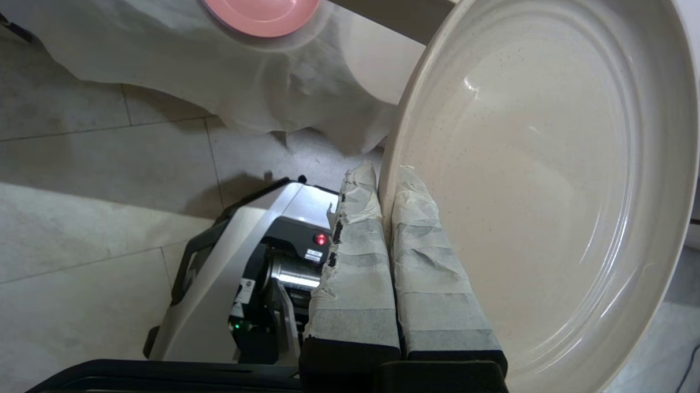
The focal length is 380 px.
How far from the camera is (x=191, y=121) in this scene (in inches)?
39.56

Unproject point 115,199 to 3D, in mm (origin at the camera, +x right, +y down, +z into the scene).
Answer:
(-600, 9, 956)

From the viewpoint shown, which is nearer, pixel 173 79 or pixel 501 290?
pixel 501 290

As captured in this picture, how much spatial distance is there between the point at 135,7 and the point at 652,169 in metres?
0.615

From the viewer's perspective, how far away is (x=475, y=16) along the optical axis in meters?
0.143

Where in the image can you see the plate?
(558, 178)

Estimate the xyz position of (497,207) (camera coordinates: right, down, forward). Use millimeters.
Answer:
(67, 5, 171)

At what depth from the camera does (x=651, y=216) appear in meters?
0.189

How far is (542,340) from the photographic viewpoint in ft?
0.592

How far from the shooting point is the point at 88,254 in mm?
948

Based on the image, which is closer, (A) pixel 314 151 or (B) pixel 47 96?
(B) pixel 47 96

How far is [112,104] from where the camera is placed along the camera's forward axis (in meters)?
0.925

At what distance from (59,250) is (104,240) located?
0.097m

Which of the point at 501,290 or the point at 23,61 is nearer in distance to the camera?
the point at 501,290

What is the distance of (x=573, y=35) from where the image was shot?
0.164m

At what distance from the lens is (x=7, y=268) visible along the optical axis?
0.880m

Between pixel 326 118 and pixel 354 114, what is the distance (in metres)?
0.058

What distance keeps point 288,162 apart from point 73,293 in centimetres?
65.2
